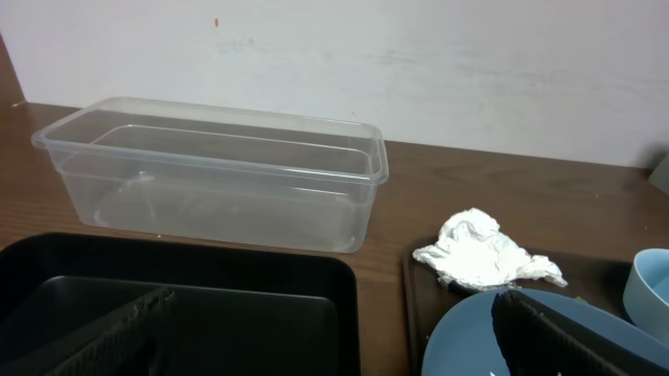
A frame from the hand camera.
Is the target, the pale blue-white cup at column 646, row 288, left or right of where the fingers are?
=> Right.
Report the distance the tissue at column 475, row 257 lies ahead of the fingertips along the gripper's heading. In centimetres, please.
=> 19.0 cm.
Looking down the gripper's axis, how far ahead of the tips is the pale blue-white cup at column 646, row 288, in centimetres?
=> 14.6 cm.
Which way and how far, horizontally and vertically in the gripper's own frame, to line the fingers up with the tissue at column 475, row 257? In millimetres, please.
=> Right by 132 mm, down by 128 mm.
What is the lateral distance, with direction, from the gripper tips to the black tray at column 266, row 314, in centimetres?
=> Left by 5.8 cm.
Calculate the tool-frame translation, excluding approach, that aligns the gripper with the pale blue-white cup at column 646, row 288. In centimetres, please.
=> Right by 26.0 cm, down by 12.7 cm.
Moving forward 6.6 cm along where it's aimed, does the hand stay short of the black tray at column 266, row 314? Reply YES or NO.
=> YES.
